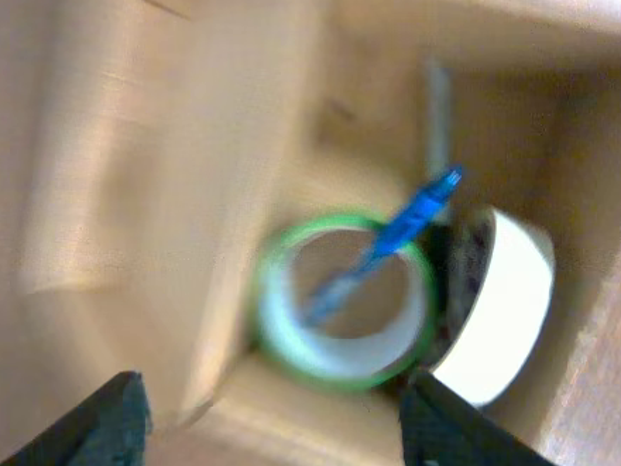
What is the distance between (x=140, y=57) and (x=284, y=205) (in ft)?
0.409

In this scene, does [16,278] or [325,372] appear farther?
[16,278]

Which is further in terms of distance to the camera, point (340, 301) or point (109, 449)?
point (340, 301)

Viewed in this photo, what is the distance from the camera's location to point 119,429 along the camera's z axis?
77 millimetres

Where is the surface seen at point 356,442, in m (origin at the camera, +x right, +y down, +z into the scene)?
(0.020, 0.092, 0.202)

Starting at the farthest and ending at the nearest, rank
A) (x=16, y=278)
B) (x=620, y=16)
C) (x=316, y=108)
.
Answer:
(x=16, y=278) > (x=316, y=108) > (x=620, y=16)

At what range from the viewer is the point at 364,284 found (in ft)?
0.932

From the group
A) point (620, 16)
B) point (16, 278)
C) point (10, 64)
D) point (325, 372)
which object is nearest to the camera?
point (620, 16)

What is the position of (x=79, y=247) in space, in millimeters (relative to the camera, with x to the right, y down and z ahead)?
(-145, 9, 278)

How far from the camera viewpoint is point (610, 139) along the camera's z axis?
0.644 feet

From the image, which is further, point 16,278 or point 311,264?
point 16,278

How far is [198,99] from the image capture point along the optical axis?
0.233m

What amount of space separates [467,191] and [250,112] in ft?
0.463

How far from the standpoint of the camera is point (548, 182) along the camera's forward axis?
0.805ft

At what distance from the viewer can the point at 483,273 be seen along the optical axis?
0.198m

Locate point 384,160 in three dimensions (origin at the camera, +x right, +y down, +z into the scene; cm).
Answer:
(4.3, -4.2, 27.1)

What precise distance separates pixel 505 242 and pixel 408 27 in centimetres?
10.7

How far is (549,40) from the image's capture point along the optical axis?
18.7cm

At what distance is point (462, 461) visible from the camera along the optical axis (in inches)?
2.67

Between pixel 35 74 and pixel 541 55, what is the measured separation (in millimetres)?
299

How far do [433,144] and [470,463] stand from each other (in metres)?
0.223

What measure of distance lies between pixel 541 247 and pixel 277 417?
135 millimetres

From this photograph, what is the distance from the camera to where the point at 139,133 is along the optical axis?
28.4 cm
